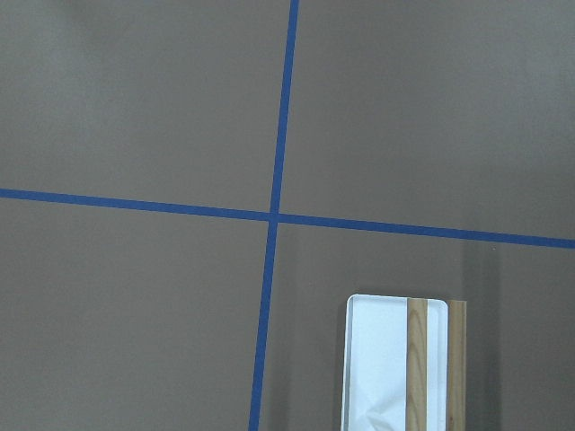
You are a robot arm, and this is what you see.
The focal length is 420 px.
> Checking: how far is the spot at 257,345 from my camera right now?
438 mm.
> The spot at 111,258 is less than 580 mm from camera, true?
Yes.
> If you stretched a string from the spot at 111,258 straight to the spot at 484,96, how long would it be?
461 mm.
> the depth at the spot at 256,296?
447 mm.
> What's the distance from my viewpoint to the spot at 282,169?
471 mm.
